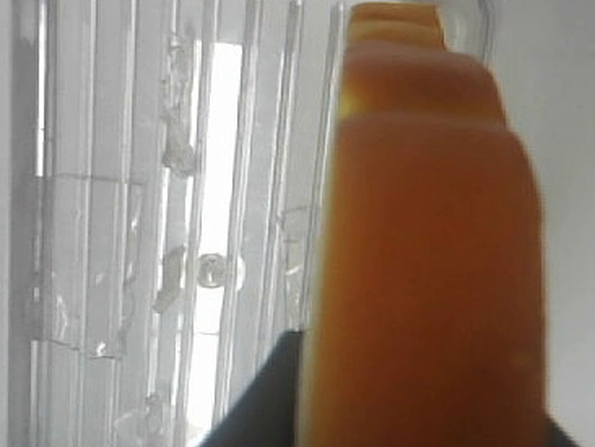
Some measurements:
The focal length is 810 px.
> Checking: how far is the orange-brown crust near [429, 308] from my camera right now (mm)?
66 mm
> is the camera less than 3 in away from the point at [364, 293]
yes
